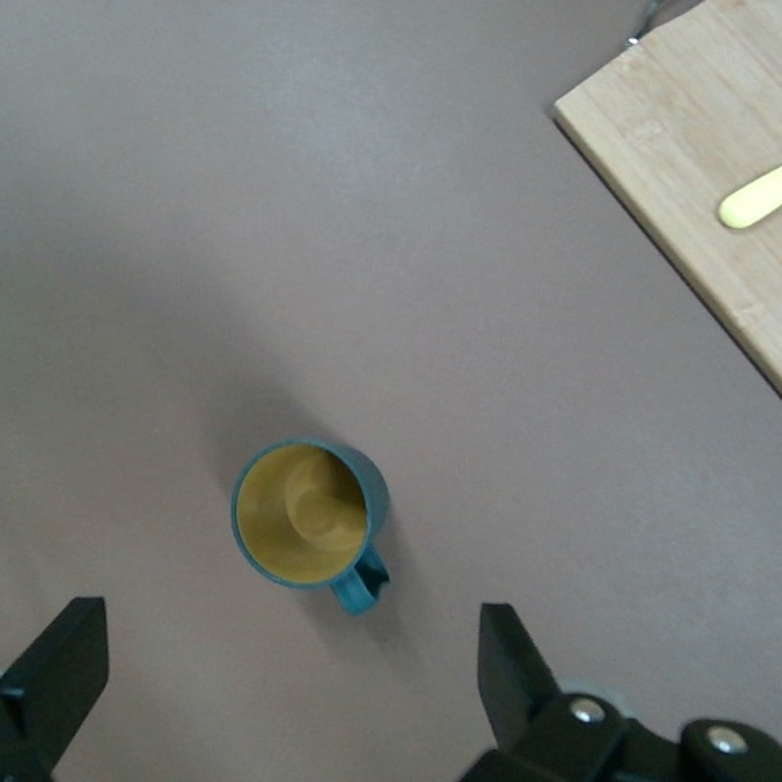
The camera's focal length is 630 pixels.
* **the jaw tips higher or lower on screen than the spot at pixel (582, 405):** lower
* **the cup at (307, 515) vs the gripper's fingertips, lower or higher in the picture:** higher
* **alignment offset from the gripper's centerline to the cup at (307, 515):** left by 0.4 in, down by 1.7 in
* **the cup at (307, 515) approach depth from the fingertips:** 10.7 in
